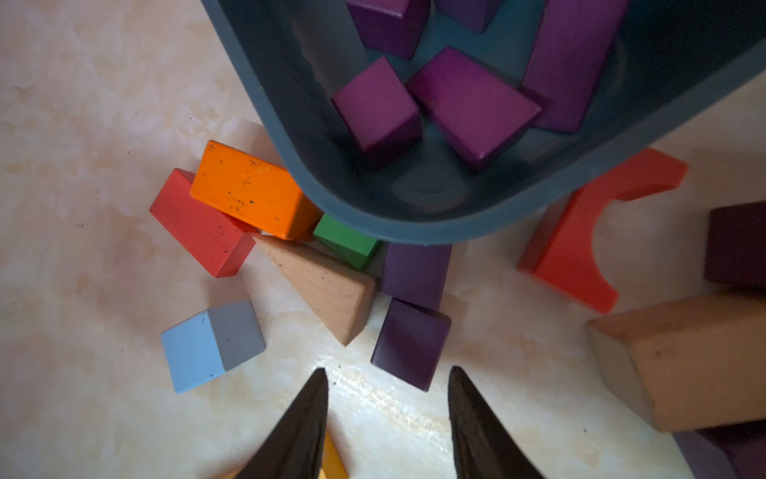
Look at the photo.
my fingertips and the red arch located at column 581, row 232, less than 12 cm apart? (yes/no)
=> Yes
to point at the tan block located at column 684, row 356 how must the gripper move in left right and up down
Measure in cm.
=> 10.0 cm right, 1.2 cm up
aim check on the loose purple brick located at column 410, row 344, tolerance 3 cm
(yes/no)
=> Yes
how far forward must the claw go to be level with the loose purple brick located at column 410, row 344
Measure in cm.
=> 2.6 cm
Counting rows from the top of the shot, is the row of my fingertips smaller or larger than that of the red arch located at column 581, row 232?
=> Larger
